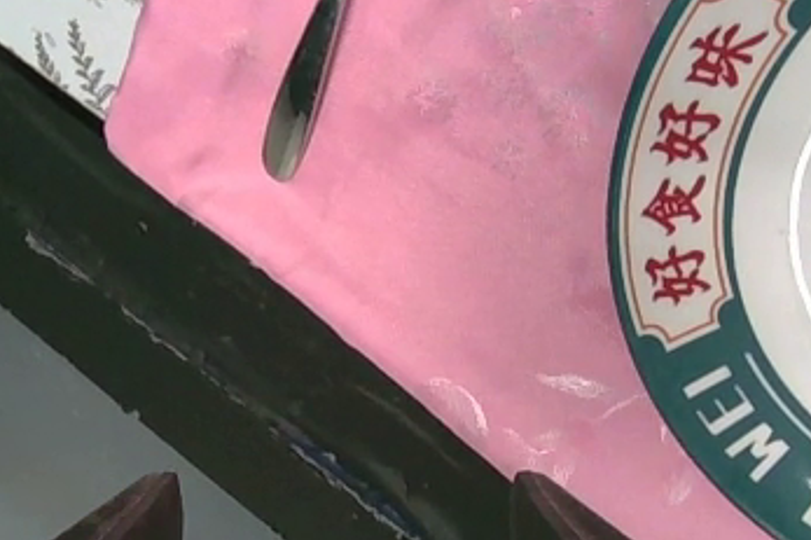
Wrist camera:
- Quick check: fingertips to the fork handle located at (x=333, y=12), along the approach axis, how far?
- 15.3 centimeters
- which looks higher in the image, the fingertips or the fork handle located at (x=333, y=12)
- the fork handle located at (x=333, y=12)
